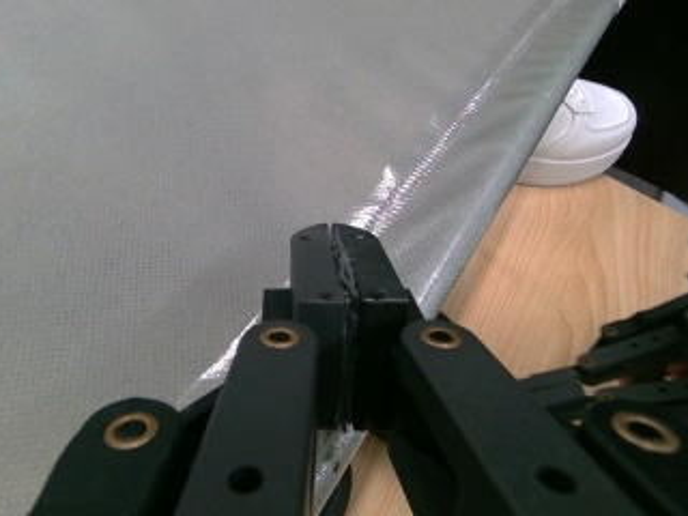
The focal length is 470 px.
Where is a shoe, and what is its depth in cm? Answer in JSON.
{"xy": [585, 138], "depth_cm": 41.2}
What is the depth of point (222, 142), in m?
0.141
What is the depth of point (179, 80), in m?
0.153
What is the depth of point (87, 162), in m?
0.129
